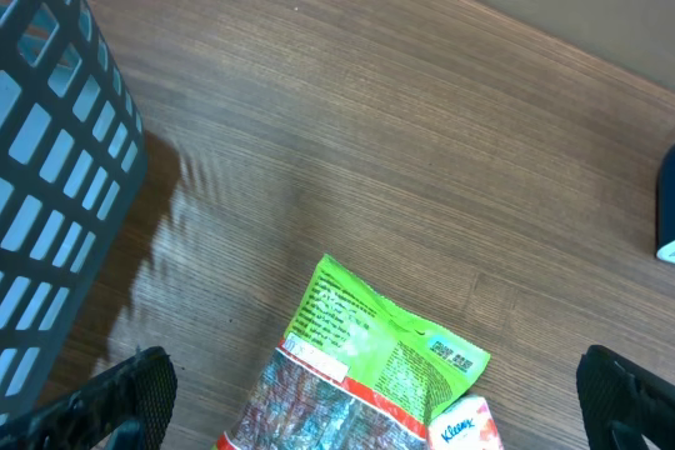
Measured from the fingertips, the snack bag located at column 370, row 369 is one hundred eighty-six millimetres away.
